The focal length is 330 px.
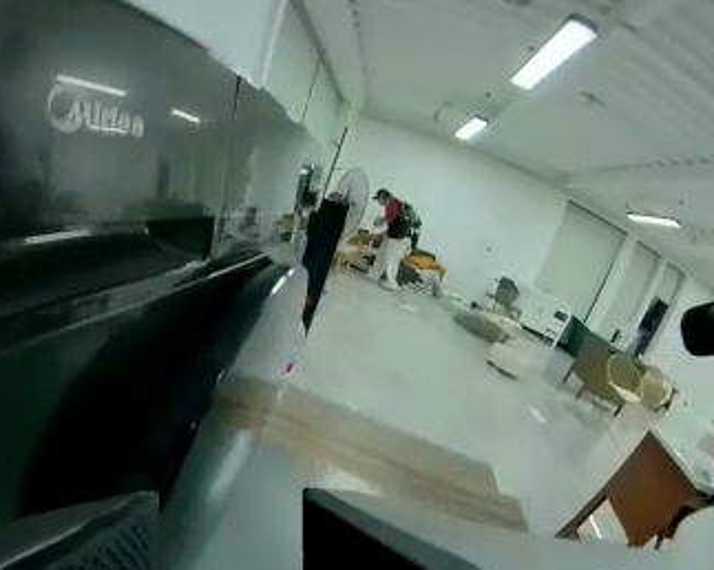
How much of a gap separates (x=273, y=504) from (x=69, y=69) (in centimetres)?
106.7

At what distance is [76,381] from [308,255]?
86.92 inches

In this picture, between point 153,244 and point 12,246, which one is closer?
point 12,246

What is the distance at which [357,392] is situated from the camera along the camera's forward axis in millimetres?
1979

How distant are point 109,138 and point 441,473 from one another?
174.5 cm

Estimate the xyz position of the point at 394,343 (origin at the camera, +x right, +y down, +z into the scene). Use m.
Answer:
(0.337, 0.502, 2.999)

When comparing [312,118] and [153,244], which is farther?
[312,118]

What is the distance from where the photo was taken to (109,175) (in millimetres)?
104

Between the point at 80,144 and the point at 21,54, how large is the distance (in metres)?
0.037

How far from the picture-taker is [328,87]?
3847 millimetres

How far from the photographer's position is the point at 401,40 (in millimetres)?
3206

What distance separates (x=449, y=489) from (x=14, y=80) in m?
1.749

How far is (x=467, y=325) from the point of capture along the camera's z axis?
14.639ft

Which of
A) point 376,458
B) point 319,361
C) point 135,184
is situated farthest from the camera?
point 319,361

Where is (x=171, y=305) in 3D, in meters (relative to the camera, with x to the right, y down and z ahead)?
(-0.094, 0.009, 0.154)

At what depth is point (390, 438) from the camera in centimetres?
158.7

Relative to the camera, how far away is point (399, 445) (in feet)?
5.163

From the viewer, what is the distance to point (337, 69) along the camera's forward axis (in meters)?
3.798

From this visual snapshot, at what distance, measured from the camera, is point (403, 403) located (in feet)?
6.847

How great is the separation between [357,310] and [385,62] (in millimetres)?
2906

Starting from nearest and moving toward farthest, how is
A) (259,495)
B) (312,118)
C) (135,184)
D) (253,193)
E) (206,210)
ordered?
(135,184)
(206,210)
(253,193)
(259,495)
(312,118)

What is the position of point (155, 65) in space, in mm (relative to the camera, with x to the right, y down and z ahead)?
(-74, -95, 111)

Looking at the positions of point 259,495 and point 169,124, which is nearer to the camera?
point 169,124
